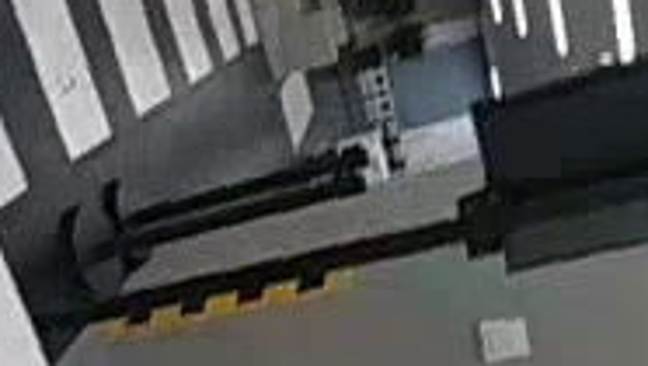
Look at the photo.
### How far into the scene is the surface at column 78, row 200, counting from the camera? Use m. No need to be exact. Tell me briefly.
The surface at column 78, row 200 sits about 2.4 metres away.

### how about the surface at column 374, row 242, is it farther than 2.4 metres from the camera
No.

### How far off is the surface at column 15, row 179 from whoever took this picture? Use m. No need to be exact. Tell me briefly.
Estimated at 2.0 metres.

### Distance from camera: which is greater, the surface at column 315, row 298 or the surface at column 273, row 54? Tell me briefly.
Looks like the surface at column 273, row 54.

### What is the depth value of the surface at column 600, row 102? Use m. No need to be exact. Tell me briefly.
Approximately 1.4 metres.

